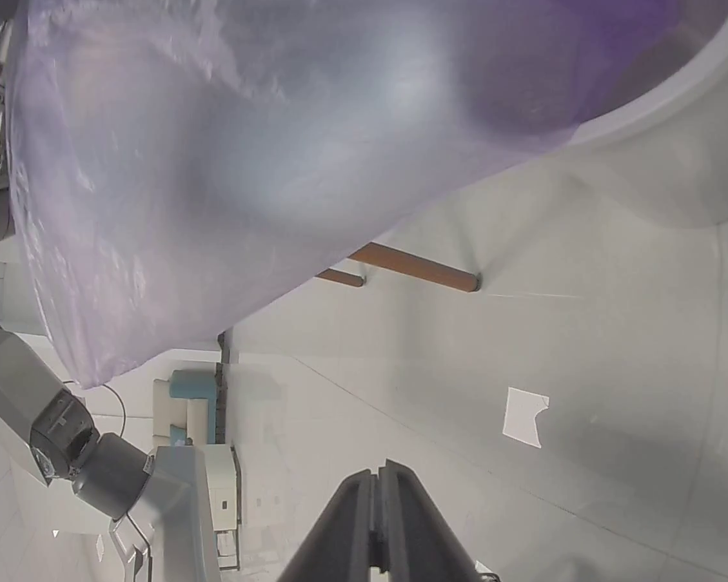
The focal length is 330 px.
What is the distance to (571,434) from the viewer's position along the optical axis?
11.54 inches

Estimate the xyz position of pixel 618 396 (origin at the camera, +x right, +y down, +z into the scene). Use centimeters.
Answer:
(24.4, 10.0, 26.0)

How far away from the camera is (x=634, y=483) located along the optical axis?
0.226 m

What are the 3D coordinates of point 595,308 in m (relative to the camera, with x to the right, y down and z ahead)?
(0.236, 0.016, 0.295)

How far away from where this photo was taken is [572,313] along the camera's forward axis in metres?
0.317

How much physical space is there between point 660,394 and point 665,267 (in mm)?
117

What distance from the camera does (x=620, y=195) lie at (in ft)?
0.889

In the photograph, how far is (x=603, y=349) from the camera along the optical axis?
0.281 m

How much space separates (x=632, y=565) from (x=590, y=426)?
0.152 metres

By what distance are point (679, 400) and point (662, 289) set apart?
10.2 cm

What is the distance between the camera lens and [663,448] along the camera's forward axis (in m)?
0.213

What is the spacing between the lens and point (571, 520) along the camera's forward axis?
269 mm

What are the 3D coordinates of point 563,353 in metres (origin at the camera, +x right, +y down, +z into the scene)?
(0.215, 0.066, 0.320)

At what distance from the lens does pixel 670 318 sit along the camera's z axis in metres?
0.230

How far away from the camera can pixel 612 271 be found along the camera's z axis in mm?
284
